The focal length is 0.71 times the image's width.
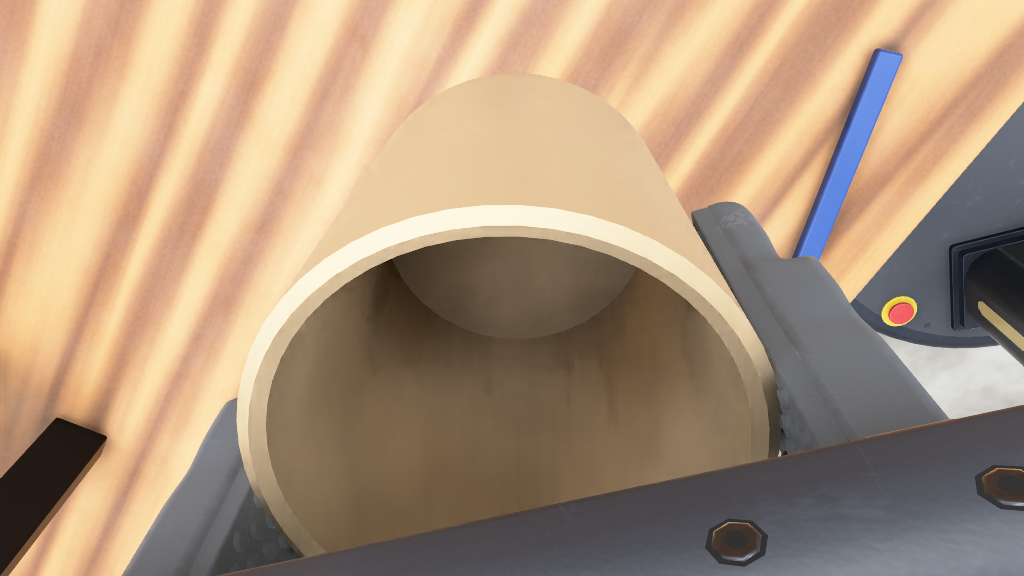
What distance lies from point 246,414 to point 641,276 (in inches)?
4.11

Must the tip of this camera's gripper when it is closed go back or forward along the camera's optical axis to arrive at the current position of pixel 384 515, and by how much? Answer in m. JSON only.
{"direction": "back", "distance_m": 0.027}

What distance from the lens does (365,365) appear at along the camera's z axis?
149 mm

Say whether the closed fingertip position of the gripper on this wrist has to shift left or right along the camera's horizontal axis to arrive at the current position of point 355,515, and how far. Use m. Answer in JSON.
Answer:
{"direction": "left", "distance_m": 0.028}

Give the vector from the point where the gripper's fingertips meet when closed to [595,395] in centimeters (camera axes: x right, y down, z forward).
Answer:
(1.7, 2.1, 0.7)

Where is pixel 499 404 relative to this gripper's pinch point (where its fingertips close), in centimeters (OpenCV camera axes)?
(-0.5, 2.4, 1.3)

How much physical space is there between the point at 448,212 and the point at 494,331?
108 millimetres

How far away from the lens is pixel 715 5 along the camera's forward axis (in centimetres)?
37.9

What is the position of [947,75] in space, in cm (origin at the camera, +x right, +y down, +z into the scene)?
(23.3, -11.4, 39.4)

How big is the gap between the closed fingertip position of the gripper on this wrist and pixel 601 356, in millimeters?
29

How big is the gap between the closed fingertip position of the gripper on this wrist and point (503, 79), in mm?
47

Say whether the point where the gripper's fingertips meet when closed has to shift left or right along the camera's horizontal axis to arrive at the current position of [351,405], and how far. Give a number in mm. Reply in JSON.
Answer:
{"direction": "left", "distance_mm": 32}

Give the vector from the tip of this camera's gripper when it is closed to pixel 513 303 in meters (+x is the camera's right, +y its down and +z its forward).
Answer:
(-0.001, 0.002, 0.032)

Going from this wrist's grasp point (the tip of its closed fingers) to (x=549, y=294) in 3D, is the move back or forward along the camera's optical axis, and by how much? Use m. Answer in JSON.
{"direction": "forward", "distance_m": 0.031}

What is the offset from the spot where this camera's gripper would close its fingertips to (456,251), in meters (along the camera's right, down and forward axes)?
(-0.015, -0.011, 0.026)

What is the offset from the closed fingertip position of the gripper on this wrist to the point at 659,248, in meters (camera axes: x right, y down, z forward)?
(0.016, -0.007, -0.068)

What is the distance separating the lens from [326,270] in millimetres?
90

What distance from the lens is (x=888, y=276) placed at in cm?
99.8

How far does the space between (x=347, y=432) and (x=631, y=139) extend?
0.077 meters

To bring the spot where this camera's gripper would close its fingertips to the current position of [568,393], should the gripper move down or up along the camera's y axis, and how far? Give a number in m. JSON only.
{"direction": "down", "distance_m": 0.022}
